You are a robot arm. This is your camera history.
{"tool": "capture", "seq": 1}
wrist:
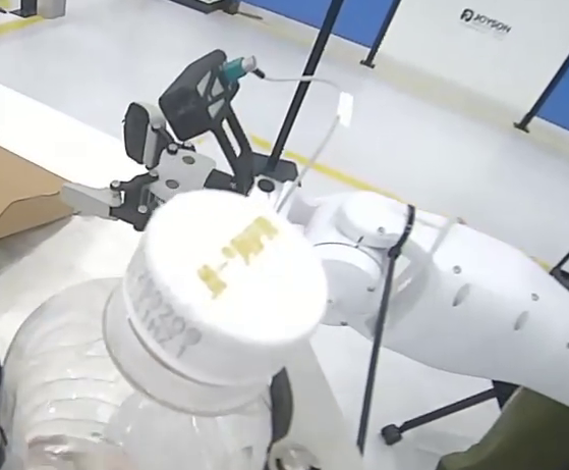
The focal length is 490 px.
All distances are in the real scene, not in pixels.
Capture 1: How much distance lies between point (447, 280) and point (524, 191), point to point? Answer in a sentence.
The distance from point (447, 280) to point (524, 191) is 3.856 m.
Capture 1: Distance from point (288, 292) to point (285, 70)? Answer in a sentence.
The distance separating point (285, 70) and point (288, 292) is roughly 4.446 m.
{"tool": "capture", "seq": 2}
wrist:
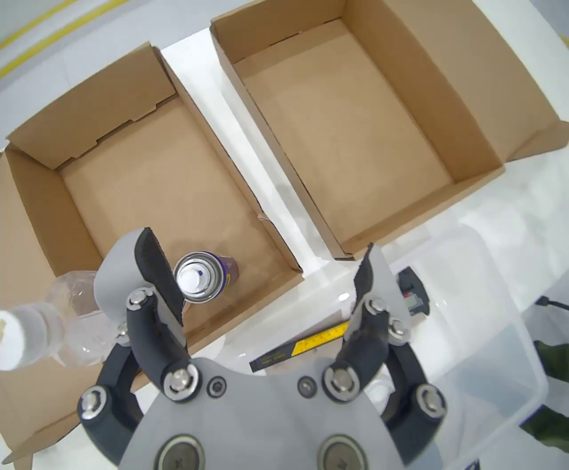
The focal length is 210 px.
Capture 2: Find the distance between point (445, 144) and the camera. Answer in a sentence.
Point (445, 144) has a depth from the camera of 0.268 m.
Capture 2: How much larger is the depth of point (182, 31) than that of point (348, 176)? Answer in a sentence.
With point (348, 176) set to zero depth, point (182, 31) sits at 0.901 m.
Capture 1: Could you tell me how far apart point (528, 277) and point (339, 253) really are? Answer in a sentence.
From point (528, 277) to point (339, 253) it is 0.144 m.
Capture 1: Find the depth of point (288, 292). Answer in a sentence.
Point (288, 292) sits 0.083 m from the camera.
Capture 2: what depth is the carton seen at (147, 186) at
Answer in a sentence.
As far as I can tell, the carton seen at (147, 186) is 0.279 m from the camera.
